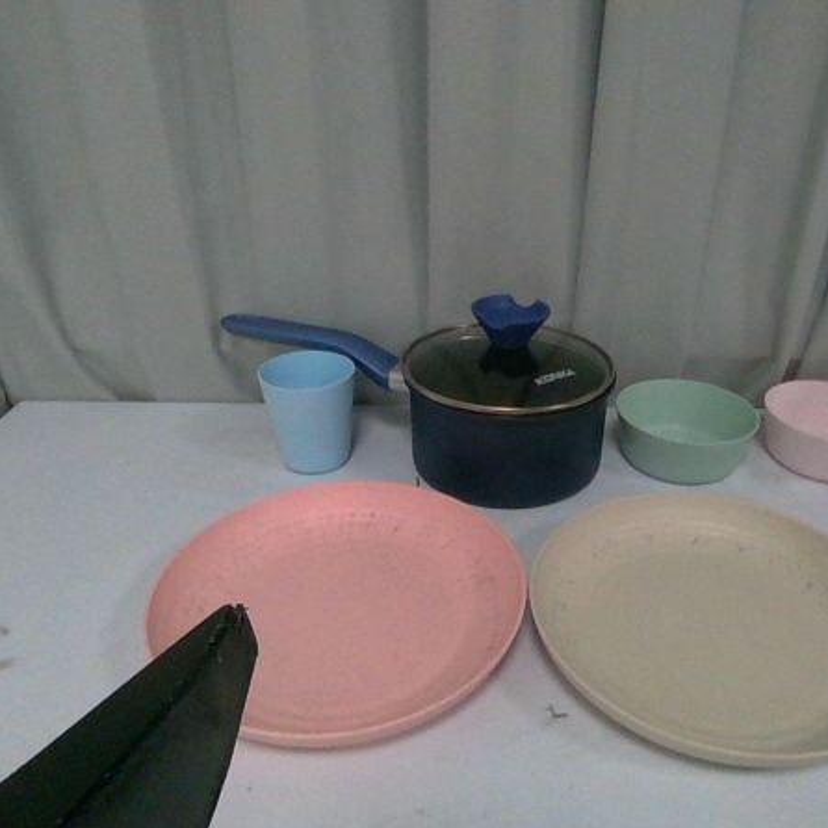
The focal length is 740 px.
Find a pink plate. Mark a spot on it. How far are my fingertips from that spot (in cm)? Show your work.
Where the fingertips would meet: pixel (536, 612), depth: about 10.2 cm
Pink plate: pixel (336, 604), depth: about 47.6 cm
Forward = object depth - fingertip depth = 47.6 - 10.2 = 37.4 cm
Right of the fingertips: about -9.5 cm
Down from the fingertips: about 7.4 cm
Straight-line distance = sqrt(forward^2 + right^2 + down^2) = sqrt(37.4^2 + (-9.5)^2 + 7.4^2) = 39.3 cm
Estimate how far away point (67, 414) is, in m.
0.693
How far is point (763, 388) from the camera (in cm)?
70.0
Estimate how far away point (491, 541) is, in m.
0.500
